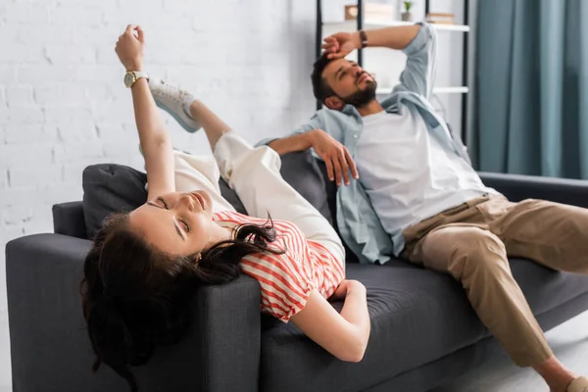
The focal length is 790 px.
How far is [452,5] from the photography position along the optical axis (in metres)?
4.72

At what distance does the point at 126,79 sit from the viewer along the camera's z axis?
204cm

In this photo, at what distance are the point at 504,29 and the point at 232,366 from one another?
351 centimetres

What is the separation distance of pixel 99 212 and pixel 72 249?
0.56 feet

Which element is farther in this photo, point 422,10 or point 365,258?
point 422,10

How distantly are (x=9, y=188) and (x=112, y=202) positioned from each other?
93cm

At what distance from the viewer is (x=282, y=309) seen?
1609mm

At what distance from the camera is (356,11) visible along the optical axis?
3.73m

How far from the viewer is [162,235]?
60.4 inches

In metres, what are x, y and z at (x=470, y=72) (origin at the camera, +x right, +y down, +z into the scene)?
(1.07, -0.75, 4.78)

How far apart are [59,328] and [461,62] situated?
11.5 ft

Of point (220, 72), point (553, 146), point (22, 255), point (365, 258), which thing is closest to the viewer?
point (22, 255)

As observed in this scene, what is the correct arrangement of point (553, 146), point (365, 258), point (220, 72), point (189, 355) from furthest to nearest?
point (553, 146) → point (220, 72) → point (365, 258) → point (189, 355)

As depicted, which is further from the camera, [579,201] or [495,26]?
[495,26]

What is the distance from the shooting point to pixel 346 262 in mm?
2502

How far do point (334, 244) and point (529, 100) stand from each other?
270cm

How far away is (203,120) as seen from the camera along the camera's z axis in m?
2.50

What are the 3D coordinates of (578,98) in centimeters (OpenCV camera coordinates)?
(153, -52, 422)

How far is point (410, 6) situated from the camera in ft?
13.6

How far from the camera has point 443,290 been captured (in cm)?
211

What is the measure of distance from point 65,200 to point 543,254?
1719mm

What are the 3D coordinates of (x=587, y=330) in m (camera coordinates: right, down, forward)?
(1.08, 0.50, 2.90)
